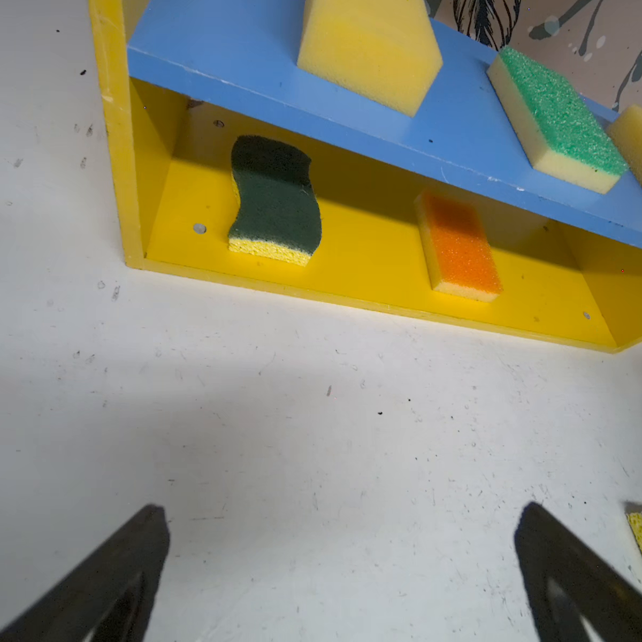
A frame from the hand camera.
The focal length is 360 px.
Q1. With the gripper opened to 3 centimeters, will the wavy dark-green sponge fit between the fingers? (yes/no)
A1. no

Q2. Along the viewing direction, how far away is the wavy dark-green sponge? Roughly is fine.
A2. about 29 centimeters

